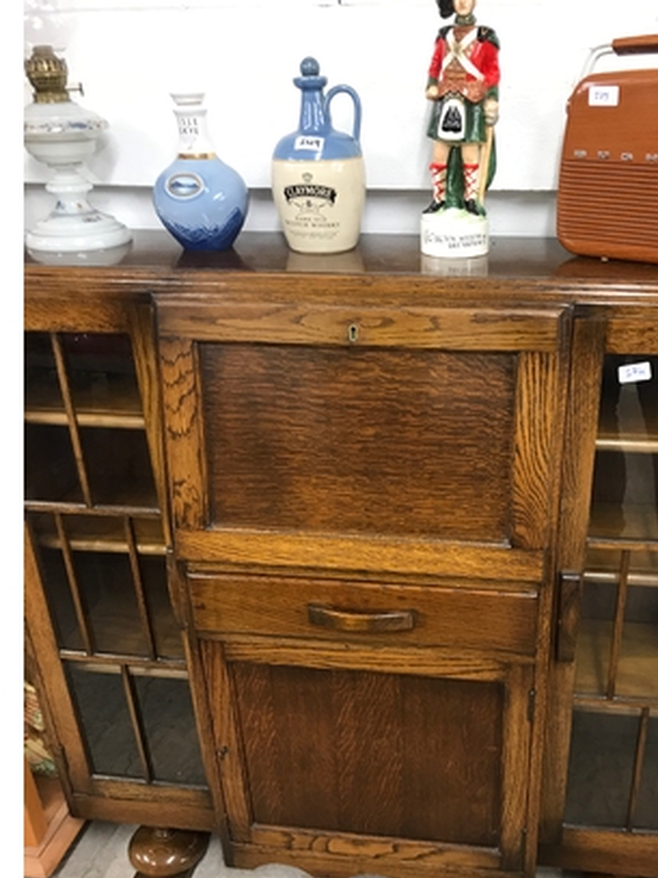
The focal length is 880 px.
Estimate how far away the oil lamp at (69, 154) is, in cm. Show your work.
Endpoints: (49, 45), (54, 255)
True size ≈ 29.5 cm
Apparent size = √((54 − 49)² + (255 − 45)²) = 210 px
Depth = focal length × true size / apparent size = 880 × 29.5 / 210 = 123.6 cm
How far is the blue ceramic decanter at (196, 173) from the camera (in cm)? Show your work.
Endpoints: (200, 92), (200, 253)
True size ≈ 21.4 cm
Apparent size = 253 − 92 = 161 px
Depth = focal length × true size / apparent size = 880 × 21.4 / 161 = 117.0 cm
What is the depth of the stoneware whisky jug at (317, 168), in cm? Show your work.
Endpoints: (314, 58), (313, 254)
True size ≈ 26.3 cm
Apparent size = √((314 − 313)² + (254 − 58)²) = 196 px
Depth = focal length × true size / apparent size = 880 × 26.3 / 196 = 118.1 cm
